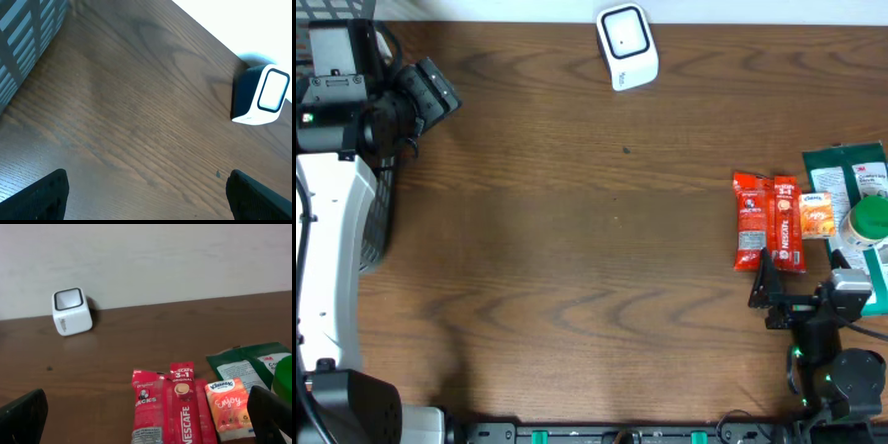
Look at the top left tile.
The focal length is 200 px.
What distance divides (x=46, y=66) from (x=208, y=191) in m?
0.383

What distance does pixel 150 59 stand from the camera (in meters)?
0.379

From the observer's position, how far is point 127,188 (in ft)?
1.109

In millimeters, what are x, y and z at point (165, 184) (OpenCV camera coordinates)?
(37, 139, 368)

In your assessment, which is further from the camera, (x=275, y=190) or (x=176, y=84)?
(x=275, y=190)

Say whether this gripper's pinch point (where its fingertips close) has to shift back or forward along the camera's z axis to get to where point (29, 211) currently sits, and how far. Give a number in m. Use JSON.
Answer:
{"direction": "back", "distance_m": 0.027}

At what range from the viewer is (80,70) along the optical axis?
0.324m

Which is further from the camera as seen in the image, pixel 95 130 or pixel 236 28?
pixel 236 28

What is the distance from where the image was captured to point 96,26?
342mm

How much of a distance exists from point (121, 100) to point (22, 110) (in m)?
0.152

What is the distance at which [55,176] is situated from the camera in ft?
0.285

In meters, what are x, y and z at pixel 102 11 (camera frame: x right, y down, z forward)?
(-0.077, -0.173, 0.349)

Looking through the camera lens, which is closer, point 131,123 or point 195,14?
point 131,123

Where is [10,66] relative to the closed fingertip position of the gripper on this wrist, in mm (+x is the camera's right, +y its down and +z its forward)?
(-111, -70, 66)

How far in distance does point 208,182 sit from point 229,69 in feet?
0.852

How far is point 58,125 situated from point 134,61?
6.79 inches

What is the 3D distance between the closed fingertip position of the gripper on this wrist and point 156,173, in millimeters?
279

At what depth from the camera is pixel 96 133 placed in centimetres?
32.5

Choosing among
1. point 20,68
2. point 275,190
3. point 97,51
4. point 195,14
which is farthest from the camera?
point 275,190

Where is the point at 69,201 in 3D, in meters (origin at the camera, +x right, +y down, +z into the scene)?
(-0.116, 0.139, 0.299)

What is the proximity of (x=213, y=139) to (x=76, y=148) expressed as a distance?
27.6cm

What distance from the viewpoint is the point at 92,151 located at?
32.0cm

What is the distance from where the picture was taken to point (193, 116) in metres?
0.407

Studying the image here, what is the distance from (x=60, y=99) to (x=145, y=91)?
146 millimetres

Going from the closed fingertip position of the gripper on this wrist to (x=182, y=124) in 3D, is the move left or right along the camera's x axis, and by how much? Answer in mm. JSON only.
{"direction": "right", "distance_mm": 73}

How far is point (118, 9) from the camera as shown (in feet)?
1.186

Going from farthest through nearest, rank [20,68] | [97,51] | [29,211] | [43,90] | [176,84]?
[176,84] > [97,51] > [43,90] > [20,68] > [29,211]
